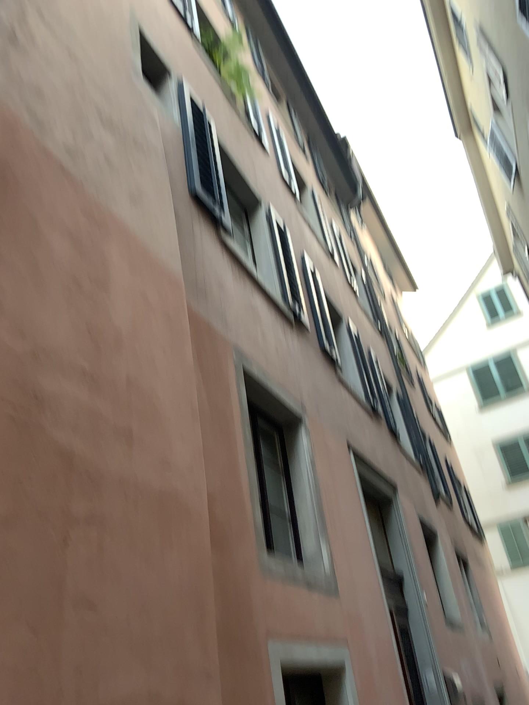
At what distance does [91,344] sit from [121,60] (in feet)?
7.92

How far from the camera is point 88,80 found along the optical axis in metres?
3.18

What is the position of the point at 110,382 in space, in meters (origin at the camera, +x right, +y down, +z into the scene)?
(-0.60, 0.12, 2.28)

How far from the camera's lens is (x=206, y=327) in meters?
3.64

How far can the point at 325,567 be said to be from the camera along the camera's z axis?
4.25 metres

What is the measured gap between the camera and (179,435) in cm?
262

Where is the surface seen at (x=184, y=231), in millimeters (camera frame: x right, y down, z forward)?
(-521, -769, 3811)

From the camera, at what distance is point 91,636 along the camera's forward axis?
1.74 m

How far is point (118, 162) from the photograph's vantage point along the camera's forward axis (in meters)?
3.14

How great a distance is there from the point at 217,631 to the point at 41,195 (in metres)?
1.93

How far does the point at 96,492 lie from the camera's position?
1.98 meters

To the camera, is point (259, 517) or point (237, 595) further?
point (259, 517)

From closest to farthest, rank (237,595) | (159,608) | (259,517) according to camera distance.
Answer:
(159,608)
(237,595)
(259,517)

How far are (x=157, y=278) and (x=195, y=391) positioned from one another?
0.62m

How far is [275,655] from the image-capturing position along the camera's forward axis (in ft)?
10.5

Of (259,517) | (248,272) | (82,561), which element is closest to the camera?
(82,561)

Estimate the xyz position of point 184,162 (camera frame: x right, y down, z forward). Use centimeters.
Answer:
(-59, -136, 429)

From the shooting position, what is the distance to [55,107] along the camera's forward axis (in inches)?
106

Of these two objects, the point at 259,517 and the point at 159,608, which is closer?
the point at 159,608

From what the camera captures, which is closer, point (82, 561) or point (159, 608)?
point (82, 561)

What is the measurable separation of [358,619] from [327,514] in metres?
0.79

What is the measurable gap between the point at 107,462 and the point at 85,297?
67 cm

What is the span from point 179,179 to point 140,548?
2696 mm
